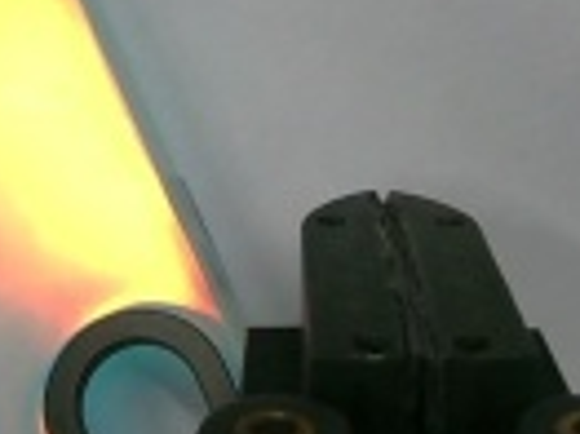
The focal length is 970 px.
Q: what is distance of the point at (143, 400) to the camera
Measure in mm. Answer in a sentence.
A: The camera sees the point at (143, 400) at a depth of 105 mm.
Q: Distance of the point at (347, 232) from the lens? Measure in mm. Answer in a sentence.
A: Relative to the camera, the point at (347, 232) sits at a depth of 92 mm.
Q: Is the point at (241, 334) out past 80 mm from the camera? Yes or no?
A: Yes
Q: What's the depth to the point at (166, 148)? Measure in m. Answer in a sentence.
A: The distance between the lens and the point at (166, 148) is 0.123 m.
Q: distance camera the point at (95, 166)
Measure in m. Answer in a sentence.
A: From the lens, the point at (95, 166) is about 0.123 m away.
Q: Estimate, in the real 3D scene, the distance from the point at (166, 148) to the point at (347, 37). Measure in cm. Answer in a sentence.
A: Taking depth into account, the point at (166, 148) and the point at (347, 37) are 2.8 cm apart.
